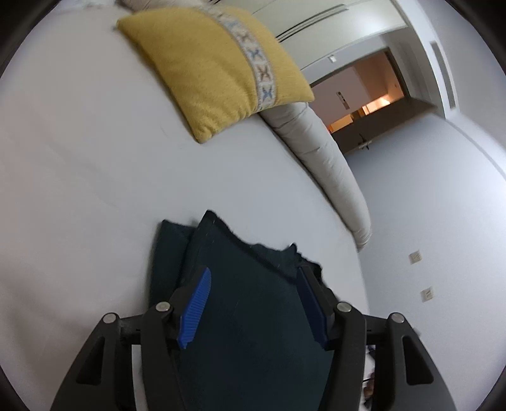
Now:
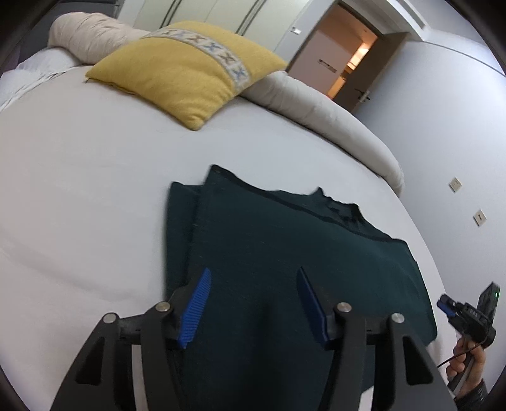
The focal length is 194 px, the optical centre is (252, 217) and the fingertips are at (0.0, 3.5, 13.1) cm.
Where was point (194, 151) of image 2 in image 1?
[192, 170]
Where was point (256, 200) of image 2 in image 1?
[238, 256]
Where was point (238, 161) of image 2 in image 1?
[231, 199]
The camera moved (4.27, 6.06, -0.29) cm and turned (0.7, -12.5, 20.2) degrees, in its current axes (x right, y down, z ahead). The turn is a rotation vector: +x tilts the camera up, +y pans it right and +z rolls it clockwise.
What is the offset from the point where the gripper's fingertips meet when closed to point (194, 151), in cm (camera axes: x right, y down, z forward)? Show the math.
In image 1: (192, 170)
Lens distortion: too large to triangulate
Estimated depth ≈ 25.1 cm
Right of the camera ≈ -8.2 cm
Down from the camera ≈ -9.3 cm
From the fingertips = (right, down, depth) − fingertips = (-8.2, -9.3, 25.1) − (0.0, 3.5, 13.1) = (-8.2, -12.8, 12.0) cm
Is that point where the fingertips would close? no
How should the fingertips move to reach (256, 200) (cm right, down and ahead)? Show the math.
In image 1: (238, 256)
Lens distortion: small
With the camera's turn undone = (238, 256) rotated by (-0.7, 12.5, -20.2) degrees = (295, 254)
Parallax in y = 254 − 200 = 54 px
Pixels from centre = 254 − 217 = 37 px
Depth = (focal length × move down − pixels from centre × move ahead) ÷ parallax = (194 × 6.06 − 37 × (-0.29)) ÷ 54 = (1175.64 − (-10.73)) ÷ 54 = 1186.37 ÷ 54 = 22.0 cm
Right of the camera = (x − centre x) × depth ÷ focal length = (256 − 252) × 22.0 ÷ 194 = 0.5 cm
Down from the camera = (y − centre y) × depth ÷ focal length = (200 − 217) × 22.0 ÷ 194 = -1.9 cm
From the fingertips = (right, down, depth) − fingertips = (0.5, -1.9, 22.0) − (0.0, 3.5, 13.1) = (0.5, -5.4, 8.9) cm
Is that point where the fingertips would close? no
